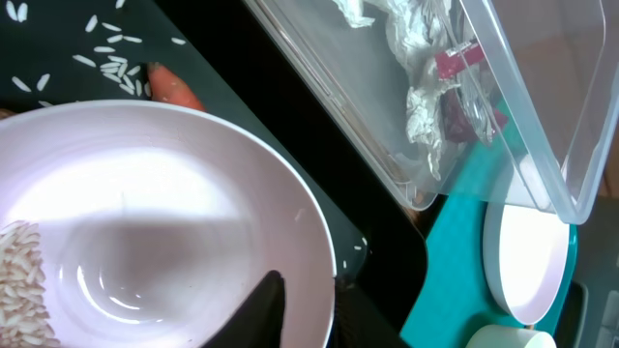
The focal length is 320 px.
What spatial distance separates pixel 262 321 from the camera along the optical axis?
0.07 meters

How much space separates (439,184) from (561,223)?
0.28 m

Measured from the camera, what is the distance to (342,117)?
193 millimetres

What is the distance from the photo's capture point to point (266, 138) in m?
0.17

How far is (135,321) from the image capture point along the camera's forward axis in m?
0.14

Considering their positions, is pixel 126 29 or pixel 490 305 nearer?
pixel 126 29

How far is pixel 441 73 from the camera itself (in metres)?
0.20

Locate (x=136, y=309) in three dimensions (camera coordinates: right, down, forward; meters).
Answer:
(-0.078, 0.061, 0.140)

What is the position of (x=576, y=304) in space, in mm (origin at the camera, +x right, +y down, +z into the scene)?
(349, 171, 408)

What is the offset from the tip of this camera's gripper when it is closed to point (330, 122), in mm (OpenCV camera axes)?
(10, -58, 52)

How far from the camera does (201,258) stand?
5.68 inches

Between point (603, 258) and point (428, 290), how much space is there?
0.35 meters

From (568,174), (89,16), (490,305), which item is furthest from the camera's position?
(490,305)

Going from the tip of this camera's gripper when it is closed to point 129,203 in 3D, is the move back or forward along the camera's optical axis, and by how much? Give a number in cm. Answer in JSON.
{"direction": "forward", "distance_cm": 3.9}

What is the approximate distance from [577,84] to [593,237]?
0.36 meters

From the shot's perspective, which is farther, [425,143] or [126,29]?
[425,143]

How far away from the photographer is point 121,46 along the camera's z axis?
130 millimetres

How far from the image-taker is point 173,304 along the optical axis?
14.3 cm

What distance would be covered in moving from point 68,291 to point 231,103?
0.354 ft

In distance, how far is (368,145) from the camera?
211 mm

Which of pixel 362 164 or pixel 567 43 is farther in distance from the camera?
pixel 567 43

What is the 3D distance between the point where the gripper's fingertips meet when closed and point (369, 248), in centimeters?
13.0

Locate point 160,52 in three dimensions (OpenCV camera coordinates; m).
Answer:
(-0.067, -0.054, 0.138)

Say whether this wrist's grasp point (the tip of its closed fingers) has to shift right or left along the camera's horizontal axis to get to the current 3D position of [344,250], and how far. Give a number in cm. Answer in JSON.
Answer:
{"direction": "right", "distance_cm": 2.3}

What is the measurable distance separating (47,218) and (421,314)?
9.94 inches

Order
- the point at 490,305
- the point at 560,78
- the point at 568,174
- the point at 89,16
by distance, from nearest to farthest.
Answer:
the point at 89,16
the point at 568,174
the point at 560,78
the point at 490,305

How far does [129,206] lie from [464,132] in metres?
0.19
